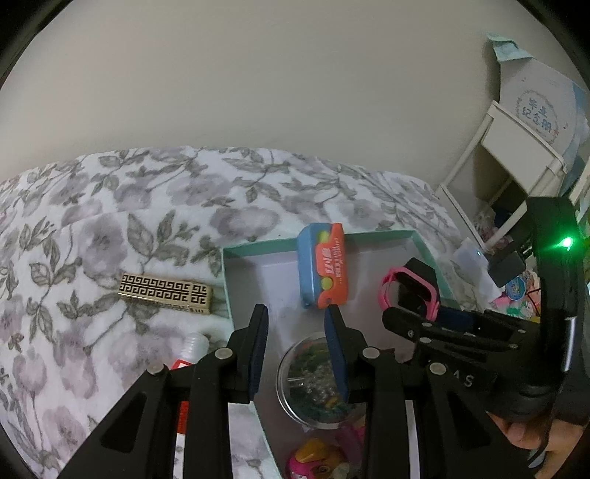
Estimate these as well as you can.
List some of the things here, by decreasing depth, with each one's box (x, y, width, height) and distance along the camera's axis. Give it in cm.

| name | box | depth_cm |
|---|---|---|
| green rimmed storage box | [222, 230, 236, 243] | 19.7 |
| blue and orange box | [297, 223, 51, 85] | 17.6 |
| gold patterned rectangular box | [118, 273, 94, 41] | 15.4 |
| round clear container | [276, 332, 88, 98] | 12.6 |

